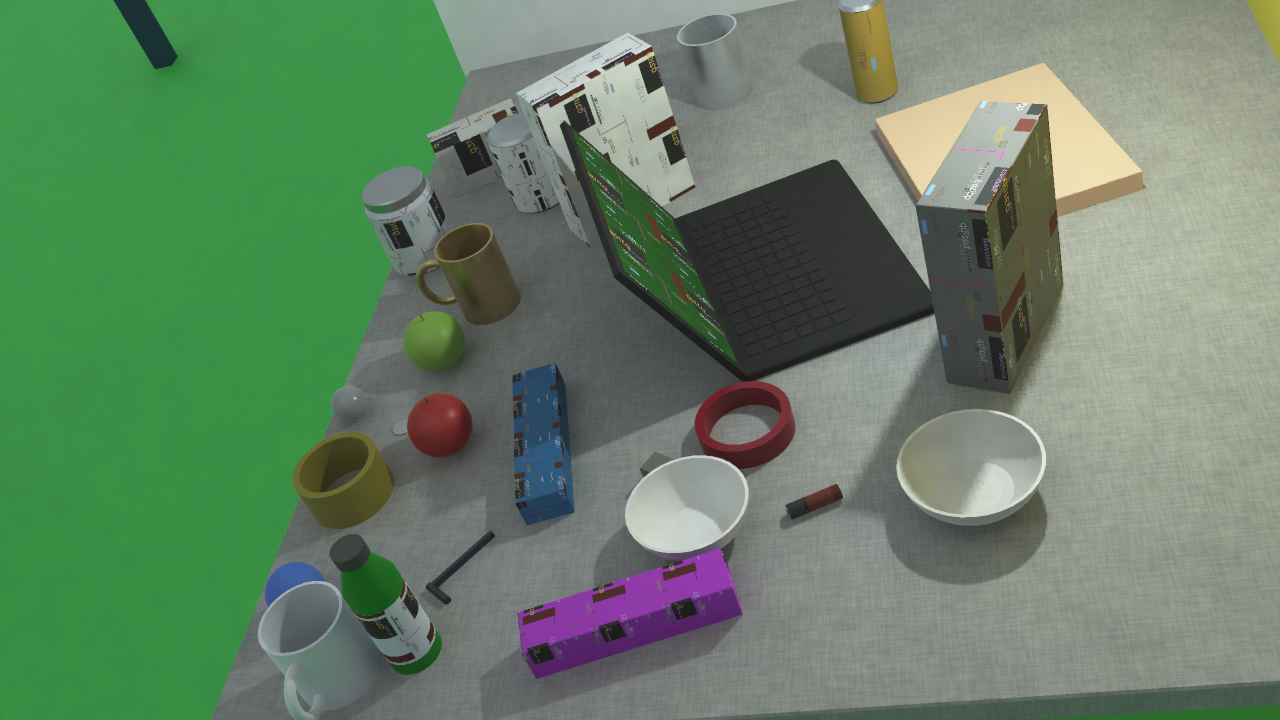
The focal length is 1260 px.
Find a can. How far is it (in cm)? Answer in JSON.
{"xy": [869, 49], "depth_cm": 153.5}
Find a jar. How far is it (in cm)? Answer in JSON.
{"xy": [405, 217], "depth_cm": 153.2}
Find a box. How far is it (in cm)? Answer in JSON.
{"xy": [541, 445], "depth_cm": 124.2}
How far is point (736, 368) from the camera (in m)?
1.26
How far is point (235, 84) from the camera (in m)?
4.14
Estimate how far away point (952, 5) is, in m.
1.71
